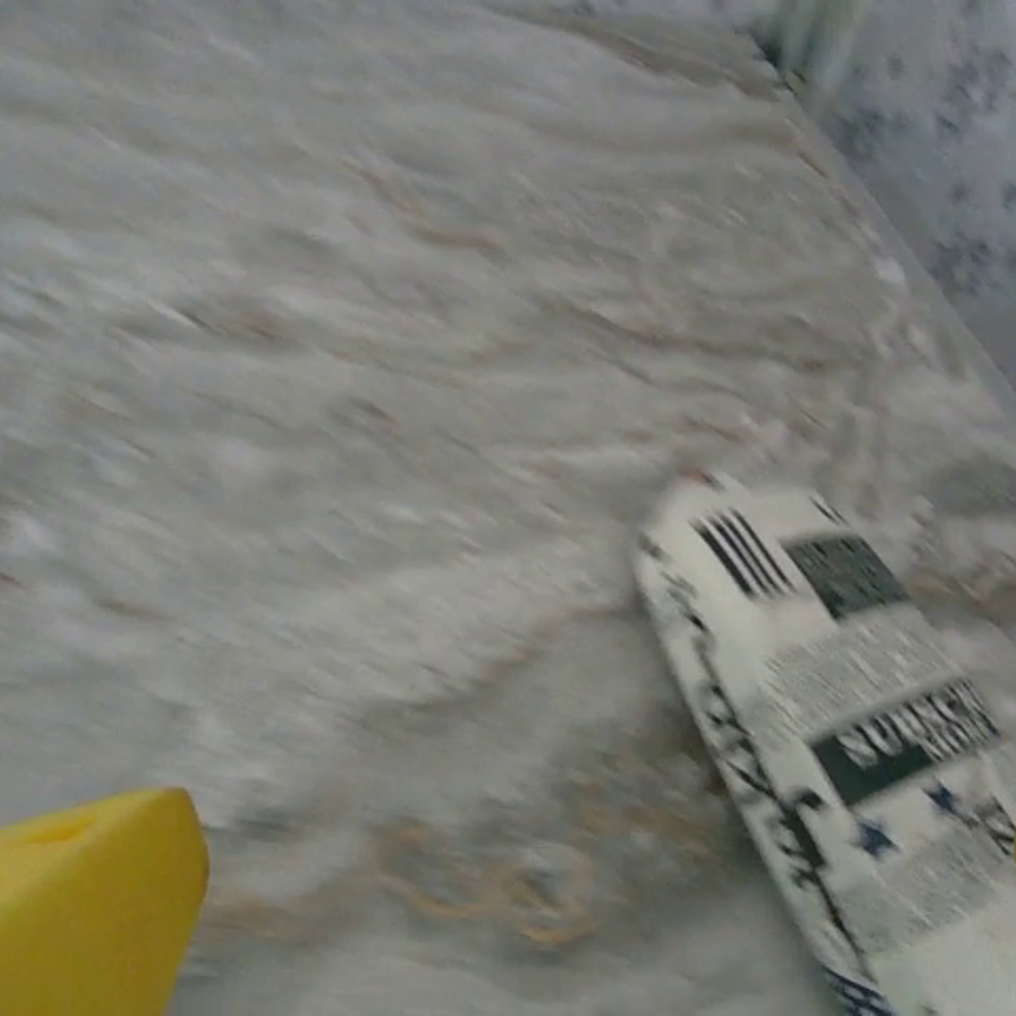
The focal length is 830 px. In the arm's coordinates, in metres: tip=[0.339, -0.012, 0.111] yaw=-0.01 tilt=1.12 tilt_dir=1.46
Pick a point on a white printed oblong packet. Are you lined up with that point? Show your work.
White printed oblong packet: at (832, 741)
Where the gripper would land if it went straight down: (514, 971)
Error right in the image: about 0.059 m
Error up in the image: about 0.037 m
Image right, in the arm's axes = (cos(yaw), sin(yaw)) = (cos(-0.01), sin(-0.01)) = (1.000, -0.010)
Image up, in the arm's axes = (-sin(yaw), cos(yaw)) = (0.010, 1.000)
Move = error right * image right + error up * image up = 0.059 * (1.000, -0.010) + 0.037 * (0.010, 1.000) = (0.059, 0.036) m
Goal = tip + move = (0.339, -0.012) + (0.059, 0.036) = (0.398, 0.024) m
Distance to move = sqrt(0.059^2 + 0.036^2) = 0.069 m
Lined up (within 0.02 m)? 0.069 >= 0.02, so no
